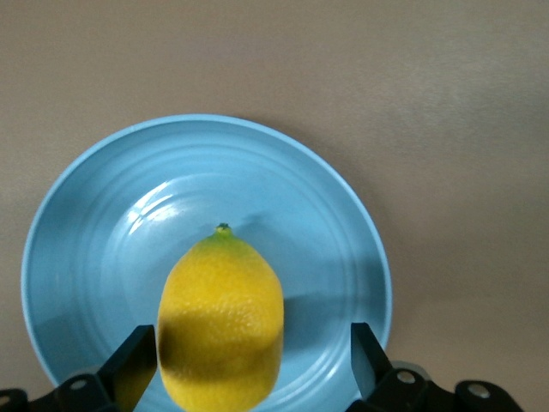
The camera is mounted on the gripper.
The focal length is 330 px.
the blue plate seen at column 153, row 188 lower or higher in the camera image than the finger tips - Higher.
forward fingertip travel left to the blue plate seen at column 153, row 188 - 1.1 inches.
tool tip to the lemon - 1.2 inches.
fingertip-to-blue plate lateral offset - Left: 2.3 inches.
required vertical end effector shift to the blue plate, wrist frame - Up: 2.7 inches.
